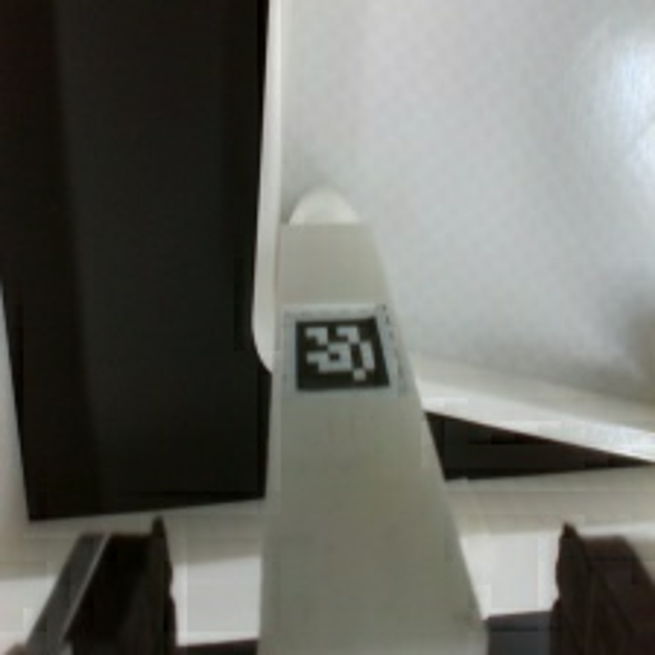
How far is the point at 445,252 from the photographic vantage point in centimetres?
19.8

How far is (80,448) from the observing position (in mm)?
210

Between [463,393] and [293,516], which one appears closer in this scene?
[293,516]

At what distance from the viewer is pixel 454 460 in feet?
0.701

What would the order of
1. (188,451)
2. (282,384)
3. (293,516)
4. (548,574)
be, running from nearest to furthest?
(293,516)
(282,384)
(548,574)
(188,451)

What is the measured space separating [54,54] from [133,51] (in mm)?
32

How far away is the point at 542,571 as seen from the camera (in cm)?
18.9

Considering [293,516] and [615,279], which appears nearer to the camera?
[293,516]

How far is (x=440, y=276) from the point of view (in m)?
0.199

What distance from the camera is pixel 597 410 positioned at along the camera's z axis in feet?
0.632

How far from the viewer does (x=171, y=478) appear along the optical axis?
0.698ft

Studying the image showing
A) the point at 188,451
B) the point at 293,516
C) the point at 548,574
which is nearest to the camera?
the point at 293,516

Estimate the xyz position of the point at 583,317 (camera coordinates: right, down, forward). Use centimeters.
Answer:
(11.0, -0.1, 20.3)

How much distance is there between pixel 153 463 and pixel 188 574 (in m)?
0.040

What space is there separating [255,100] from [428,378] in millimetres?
99

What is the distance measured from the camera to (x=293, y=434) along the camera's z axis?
8.7 centimetres

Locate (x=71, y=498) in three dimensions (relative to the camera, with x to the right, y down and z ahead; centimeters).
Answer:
(-12.0, 4.6, 21.3)

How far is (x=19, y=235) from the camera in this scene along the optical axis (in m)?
0.198

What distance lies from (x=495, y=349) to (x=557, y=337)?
2.7cm

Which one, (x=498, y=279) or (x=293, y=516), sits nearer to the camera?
(x=293, y=516)

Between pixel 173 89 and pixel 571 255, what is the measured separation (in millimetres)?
173

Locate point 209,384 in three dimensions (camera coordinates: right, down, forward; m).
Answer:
(-0.055, 0.016, 0.207)

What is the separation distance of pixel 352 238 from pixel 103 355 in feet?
0.411
